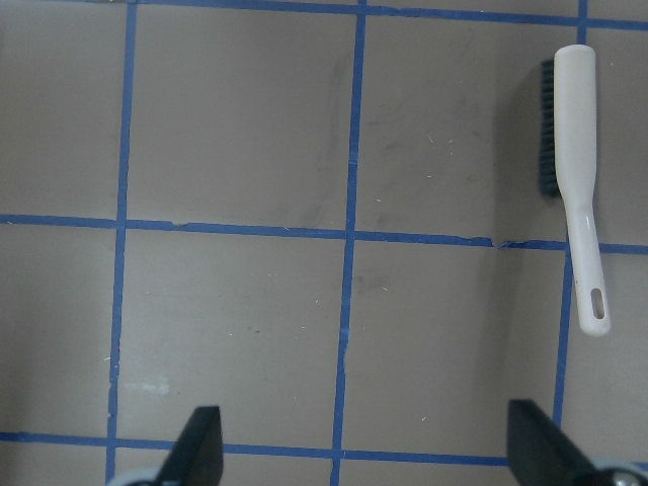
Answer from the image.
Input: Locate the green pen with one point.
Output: Not in this picture.
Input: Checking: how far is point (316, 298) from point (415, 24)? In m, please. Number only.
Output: 0.307
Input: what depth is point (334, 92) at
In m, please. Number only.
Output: 0.496
